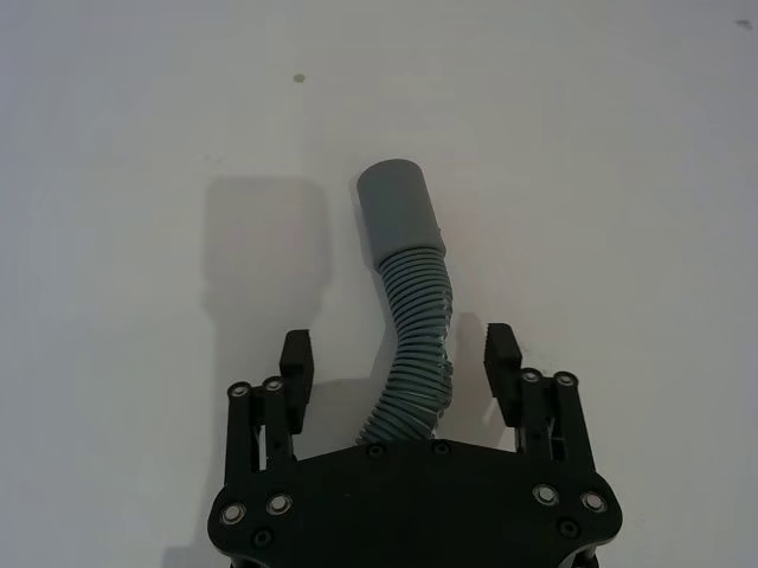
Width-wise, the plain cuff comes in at 28 millimetres.
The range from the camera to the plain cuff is 182 millimetres.
